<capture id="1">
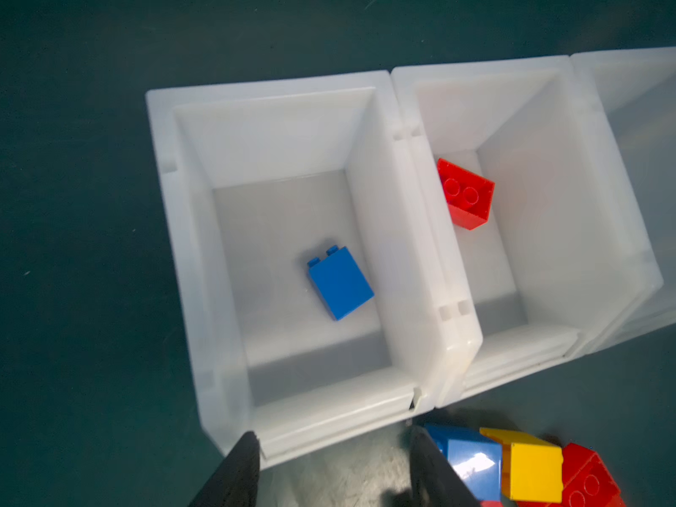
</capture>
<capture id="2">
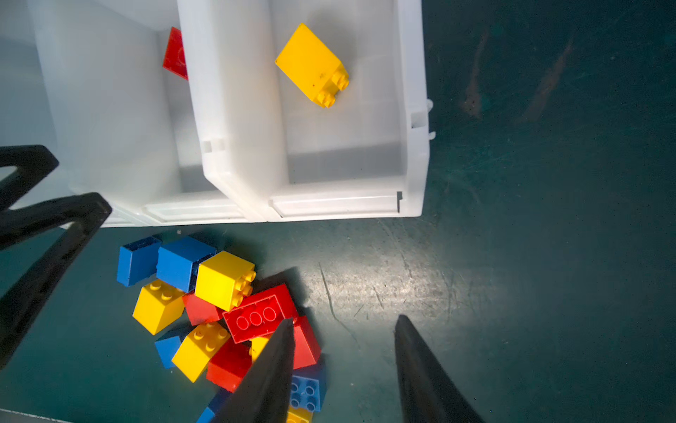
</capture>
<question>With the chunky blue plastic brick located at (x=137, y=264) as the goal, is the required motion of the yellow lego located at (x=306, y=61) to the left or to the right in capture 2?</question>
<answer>left</answer>
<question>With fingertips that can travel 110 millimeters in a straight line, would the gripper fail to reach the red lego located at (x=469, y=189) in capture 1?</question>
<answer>Yes.</answer>
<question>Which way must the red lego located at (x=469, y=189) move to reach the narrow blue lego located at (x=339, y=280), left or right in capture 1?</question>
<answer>left</answer>
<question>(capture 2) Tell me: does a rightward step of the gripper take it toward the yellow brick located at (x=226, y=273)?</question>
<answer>No.</answer>
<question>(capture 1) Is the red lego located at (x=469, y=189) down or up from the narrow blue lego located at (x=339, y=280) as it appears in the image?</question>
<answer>up</answer>
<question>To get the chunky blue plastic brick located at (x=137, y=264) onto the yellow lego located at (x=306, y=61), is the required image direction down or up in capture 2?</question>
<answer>up</answer>
